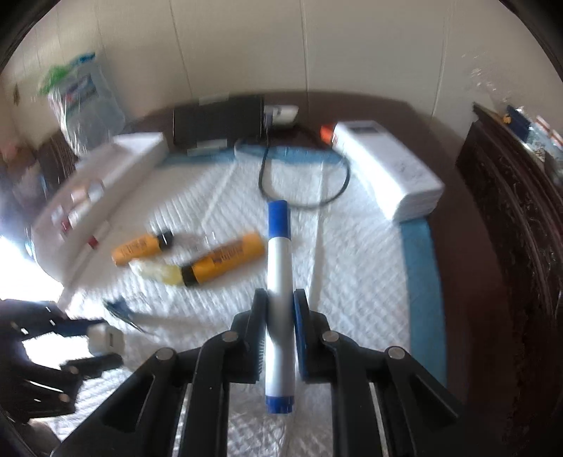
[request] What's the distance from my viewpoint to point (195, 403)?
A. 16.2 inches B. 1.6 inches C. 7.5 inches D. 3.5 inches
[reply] B
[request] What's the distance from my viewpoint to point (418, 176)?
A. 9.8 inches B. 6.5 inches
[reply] B
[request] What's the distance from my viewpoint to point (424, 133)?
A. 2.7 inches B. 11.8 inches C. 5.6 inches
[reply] B
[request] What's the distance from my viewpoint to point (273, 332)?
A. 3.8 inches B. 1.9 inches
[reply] A
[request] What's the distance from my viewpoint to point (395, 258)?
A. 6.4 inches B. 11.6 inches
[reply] A
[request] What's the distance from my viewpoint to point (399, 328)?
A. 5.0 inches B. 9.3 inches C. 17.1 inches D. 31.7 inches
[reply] A
